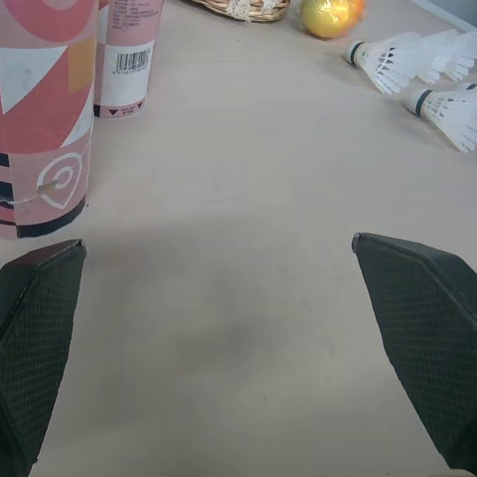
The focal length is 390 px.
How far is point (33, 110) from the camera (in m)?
0.141
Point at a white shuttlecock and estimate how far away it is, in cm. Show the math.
Location: (389, 60)
Endpoints: (381, 41), (391, 93)
Size in pixels = √((391 - 381)² + (93 - 41)²) = 53 px
Real size ≈ 5.2 cm
Depth = focal length × real size / size in pixels = 390 × 5.2 / 53 = 38.3 cm
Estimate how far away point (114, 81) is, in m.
0.254
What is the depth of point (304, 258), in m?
0.216
